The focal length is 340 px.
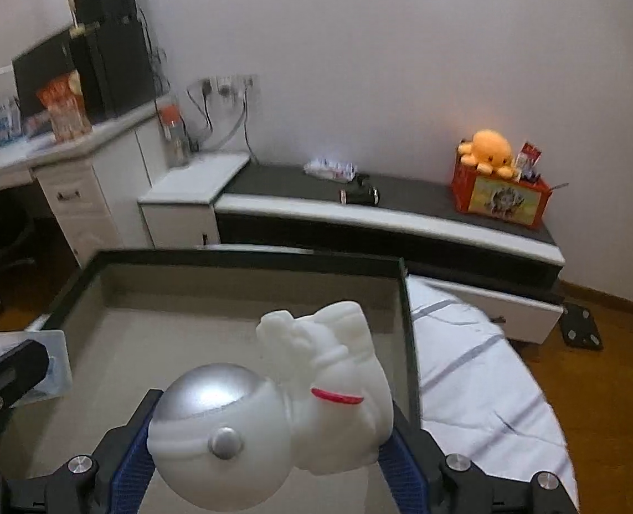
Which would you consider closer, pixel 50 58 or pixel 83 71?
pixel 83 71

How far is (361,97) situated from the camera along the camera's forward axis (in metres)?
1.125

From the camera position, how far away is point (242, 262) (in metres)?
0.278

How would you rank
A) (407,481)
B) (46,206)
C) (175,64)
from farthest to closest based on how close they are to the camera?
(46,206) > (175,64) > (407,481)

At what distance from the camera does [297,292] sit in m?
0.289

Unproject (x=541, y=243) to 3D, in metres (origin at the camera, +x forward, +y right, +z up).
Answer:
(0.963, 0.756, 0.076)

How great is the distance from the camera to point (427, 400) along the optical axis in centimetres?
22.5

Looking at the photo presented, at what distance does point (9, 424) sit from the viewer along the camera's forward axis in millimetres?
146

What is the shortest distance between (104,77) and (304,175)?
80.3 cm

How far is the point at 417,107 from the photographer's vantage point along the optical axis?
110.3 centimetres

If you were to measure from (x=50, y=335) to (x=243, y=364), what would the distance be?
6.17 inches

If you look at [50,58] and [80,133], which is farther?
[50,58]

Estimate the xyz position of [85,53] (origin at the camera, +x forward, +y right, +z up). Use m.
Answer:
(0.788, -0.706, 0.720)

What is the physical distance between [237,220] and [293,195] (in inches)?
7.80

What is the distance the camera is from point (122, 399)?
213 millimetres

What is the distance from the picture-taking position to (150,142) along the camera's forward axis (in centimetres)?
111.6

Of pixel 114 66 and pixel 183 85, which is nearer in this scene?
pixel 114 66

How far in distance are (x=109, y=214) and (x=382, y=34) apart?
42.87 inches

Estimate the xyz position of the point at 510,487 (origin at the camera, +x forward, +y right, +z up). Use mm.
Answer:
(61, 52, -54)

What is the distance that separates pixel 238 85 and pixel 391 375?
1.228 m

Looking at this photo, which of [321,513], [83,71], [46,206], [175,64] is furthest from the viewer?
[46,206]

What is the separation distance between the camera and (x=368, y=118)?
116.9 centimetres

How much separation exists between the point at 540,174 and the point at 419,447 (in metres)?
1.292
